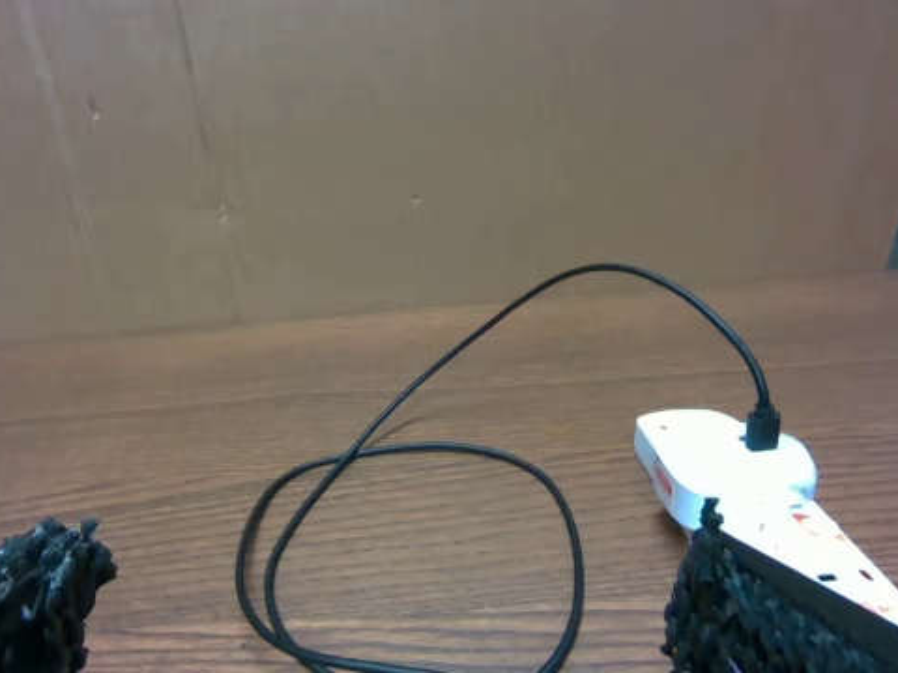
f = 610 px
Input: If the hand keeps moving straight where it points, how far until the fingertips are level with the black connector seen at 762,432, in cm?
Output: 17.4 cm
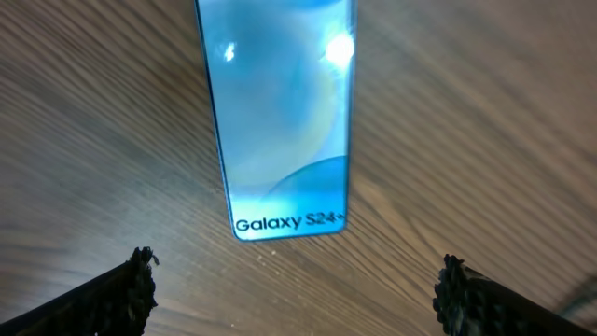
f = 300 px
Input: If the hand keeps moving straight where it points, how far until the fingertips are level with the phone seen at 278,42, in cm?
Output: 9.2 cm
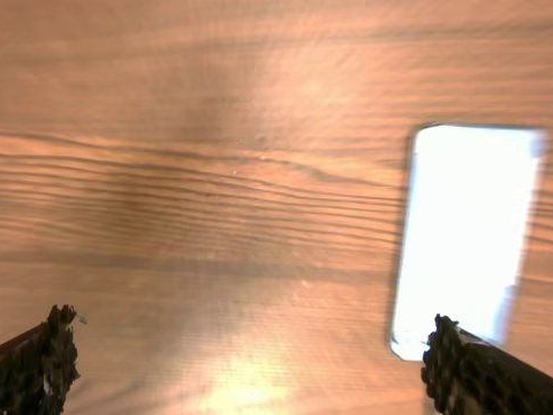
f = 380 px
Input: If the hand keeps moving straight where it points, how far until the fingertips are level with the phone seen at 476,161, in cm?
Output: 15.8 cm
